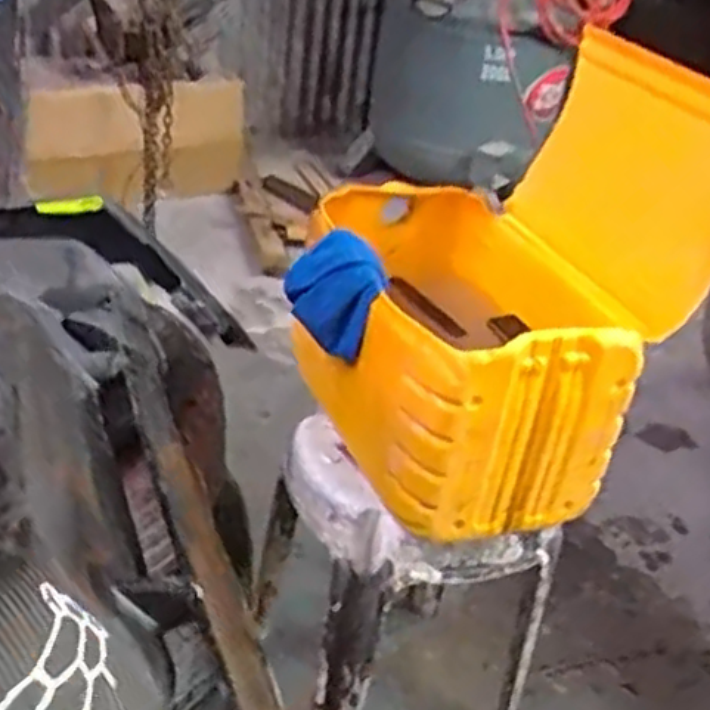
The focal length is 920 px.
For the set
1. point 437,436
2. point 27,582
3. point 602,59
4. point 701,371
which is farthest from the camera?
point 701,371

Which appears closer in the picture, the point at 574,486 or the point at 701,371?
the point at 574,486

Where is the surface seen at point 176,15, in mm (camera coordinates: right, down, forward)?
(-392, -734, 2098)

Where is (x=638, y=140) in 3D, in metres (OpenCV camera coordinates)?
(0.309, -0.230, 1.051)

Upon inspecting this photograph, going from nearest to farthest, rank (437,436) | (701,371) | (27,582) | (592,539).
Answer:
(27,582), (437,436), (592,539), (701,371)

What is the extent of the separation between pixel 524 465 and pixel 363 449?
0.175 metres

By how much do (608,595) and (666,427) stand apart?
77.1 centimetres

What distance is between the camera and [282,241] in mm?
2730

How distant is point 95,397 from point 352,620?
39.3cm

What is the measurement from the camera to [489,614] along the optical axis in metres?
1.441

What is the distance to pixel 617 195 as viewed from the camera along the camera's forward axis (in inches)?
44.33

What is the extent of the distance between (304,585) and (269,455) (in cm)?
58.1

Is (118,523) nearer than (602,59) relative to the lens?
Yes

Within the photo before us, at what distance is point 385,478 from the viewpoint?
0.937m

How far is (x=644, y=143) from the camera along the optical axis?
1.043 metres

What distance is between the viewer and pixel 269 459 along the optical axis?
1.988m

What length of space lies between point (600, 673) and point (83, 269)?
0.988 meters

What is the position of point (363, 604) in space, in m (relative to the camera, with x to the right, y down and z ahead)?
(0.010, 0.283, 1.016)

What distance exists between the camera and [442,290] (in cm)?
122.2

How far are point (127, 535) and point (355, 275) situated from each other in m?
0.377

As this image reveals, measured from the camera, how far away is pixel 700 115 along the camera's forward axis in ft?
3.089

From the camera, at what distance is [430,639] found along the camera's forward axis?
4.898ft

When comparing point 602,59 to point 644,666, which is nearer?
point 602,59
